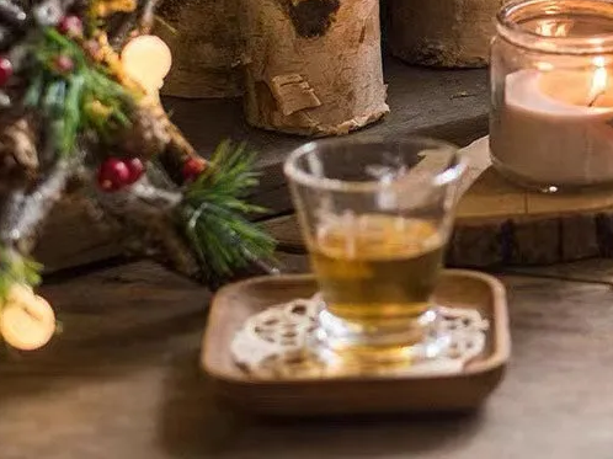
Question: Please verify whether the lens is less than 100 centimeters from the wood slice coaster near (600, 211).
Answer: no

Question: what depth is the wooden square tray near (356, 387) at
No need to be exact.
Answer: 121 centimeters

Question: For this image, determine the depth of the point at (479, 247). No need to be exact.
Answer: 135 centimeters

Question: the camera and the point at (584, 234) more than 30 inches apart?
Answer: yes

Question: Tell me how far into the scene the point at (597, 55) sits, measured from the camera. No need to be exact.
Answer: 135 centimeters

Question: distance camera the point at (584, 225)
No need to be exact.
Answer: 136 centimeters

